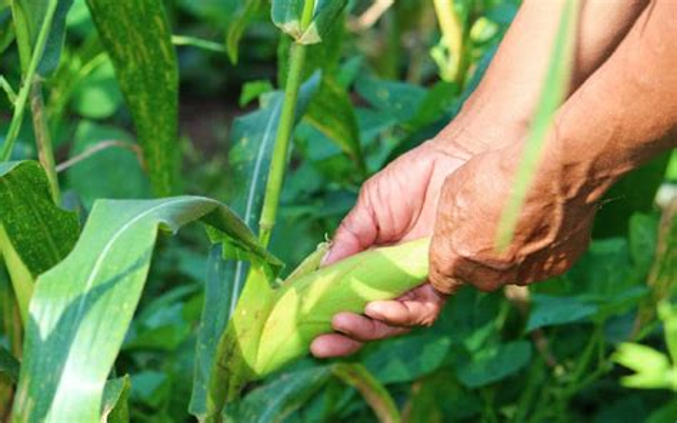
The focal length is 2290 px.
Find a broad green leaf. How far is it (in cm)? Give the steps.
Location: (250, 209)
Endpoints: (190, 412), (276, 92)
Span in the image = √((276 − 190)² + (412 − 92)²) = 331 px
Actual span ≈ 27.4 cm
Depth = focal length × actual span / span in the image = 2290 × 27.4 / 331 = 189.6 cm
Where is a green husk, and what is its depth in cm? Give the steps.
Location: (306, 310)
Endpoints: (214, 370), (429, 239)
Span in the image = √((429 − 214)² + (370 − 239)²) = 252 px
Actual span ≈ 18.5 cm
Depth = focal length × actual span / span in the image = 2290 × 18.5 / 252 = 168.1 cm
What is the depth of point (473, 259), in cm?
162.3
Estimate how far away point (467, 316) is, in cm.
205.0
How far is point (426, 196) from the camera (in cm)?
176.8
